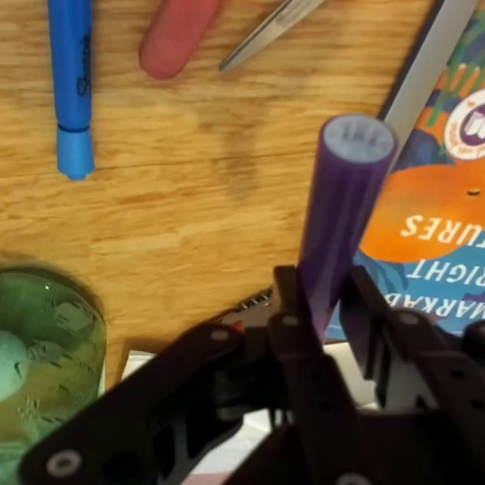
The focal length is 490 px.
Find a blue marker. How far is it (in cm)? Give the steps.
Location: (71, 74)
Opposite edges: (54, 90), (91, 89)
Apparent size = √((91 - 54)² + (90 - 89)²) = 37 px
True size ≈ 1.6 cm
Distance = focal length · true size / apparent size = 490 · 1.6 / 37 = 21.2 cm
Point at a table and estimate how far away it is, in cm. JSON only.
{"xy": [174, 202], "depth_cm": 28.1}
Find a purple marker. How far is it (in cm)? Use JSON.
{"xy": [347, 195], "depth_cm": 12.1}
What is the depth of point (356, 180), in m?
0.12
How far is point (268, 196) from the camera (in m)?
0.29
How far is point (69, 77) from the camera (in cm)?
21.4
